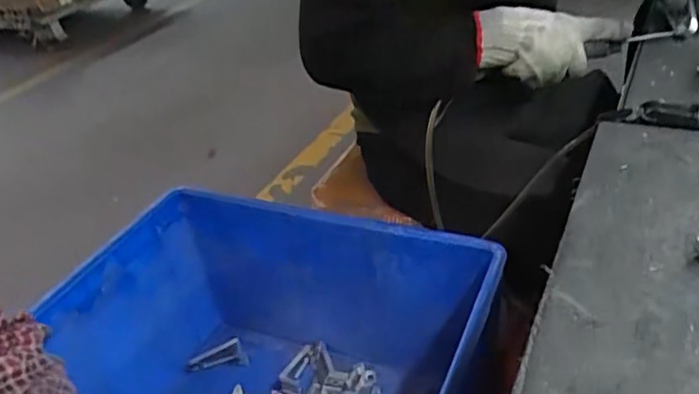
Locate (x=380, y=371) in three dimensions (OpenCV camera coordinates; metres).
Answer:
(0.049, 0.276, 0.964)

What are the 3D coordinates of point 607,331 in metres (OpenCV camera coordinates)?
(0.170, 0.089, 0.397)

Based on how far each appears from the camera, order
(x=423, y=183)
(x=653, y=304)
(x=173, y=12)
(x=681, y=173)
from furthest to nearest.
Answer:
(x=173, y=12) → (x=423, y=183) → (x=681, y=173) → (x=653, y=304)

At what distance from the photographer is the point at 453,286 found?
814 millimetres

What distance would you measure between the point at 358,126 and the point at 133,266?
0.375 meters

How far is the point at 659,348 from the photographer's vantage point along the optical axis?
0.383 m

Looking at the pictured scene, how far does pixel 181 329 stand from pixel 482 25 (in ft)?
2.183

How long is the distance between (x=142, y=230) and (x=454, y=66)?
515 mm

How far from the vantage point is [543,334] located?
0.407 meters

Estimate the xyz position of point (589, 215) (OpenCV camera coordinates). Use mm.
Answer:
(198, 15, 504)

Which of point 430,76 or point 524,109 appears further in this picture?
point 524,109

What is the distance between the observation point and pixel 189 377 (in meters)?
1.008

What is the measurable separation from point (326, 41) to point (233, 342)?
1.680 ft

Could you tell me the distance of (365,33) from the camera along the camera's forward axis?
2.307 ft

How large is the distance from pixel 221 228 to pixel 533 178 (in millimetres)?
484

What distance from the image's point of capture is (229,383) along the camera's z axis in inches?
40.10

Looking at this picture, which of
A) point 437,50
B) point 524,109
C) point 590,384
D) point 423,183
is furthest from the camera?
point 423,183

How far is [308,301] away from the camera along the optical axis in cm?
99.2

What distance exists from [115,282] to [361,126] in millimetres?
411

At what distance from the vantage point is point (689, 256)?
445mm

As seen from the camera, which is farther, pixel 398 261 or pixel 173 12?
pixel 173 12

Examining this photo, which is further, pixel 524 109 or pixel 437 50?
pixel 524 109

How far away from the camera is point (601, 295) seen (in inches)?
16.80
